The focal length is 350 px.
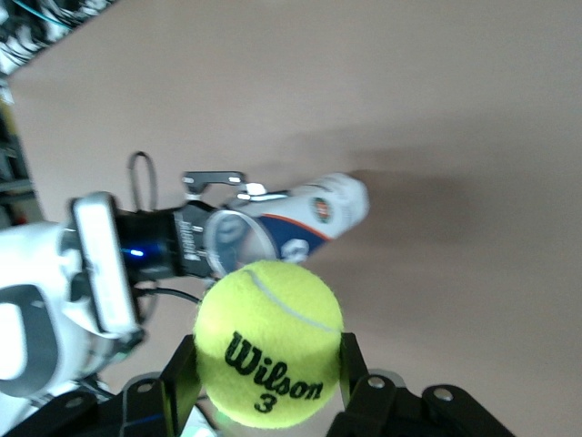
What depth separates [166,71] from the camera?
613 millimetres

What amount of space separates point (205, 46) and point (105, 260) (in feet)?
1.282

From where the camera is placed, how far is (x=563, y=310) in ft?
1.192

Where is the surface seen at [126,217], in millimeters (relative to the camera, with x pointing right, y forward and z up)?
(-161, 338, 3)

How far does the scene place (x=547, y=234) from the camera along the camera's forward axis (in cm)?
35.2

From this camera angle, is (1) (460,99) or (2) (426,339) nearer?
(1) (460,99)

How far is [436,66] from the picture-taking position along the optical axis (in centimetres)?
36.7

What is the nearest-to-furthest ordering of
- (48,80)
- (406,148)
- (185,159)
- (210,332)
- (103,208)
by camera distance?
(210,332) → (103,208) → (406,148) → (185,159) → (48,80)

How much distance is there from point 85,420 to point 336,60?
42.8 centimetres

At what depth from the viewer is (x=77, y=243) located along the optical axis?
0.298 meters

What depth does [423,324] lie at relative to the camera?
463mm

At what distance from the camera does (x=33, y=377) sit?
30.6 centimetres

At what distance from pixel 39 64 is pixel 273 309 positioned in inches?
42.93

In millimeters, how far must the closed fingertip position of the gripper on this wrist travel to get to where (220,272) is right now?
121

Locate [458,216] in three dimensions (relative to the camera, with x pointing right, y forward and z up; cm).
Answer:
(18.8, 39.8, 0.4)

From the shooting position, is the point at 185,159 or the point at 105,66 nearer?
the point at 185,159

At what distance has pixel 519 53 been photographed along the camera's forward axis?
0.324 meters

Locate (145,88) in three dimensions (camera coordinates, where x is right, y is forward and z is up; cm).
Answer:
(-28.1, 66.5, 24.9)

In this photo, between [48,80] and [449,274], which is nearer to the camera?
[449,274]

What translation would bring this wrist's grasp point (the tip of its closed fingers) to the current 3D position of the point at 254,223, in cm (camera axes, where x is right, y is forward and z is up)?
(-1.9, 10.8, 5.7)

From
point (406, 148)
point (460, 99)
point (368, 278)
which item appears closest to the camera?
point (460, 99)

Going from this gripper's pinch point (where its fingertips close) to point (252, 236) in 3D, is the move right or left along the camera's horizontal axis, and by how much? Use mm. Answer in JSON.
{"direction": "left", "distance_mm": 21}

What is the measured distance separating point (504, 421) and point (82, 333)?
0.496 metres

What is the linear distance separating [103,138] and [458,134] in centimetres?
76.5

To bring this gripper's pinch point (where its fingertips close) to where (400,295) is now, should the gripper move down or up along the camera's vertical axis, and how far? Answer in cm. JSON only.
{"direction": "down", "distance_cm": 4.1}

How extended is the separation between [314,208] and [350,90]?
7.18 inches

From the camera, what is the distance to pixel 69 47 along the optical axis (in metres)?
0.784
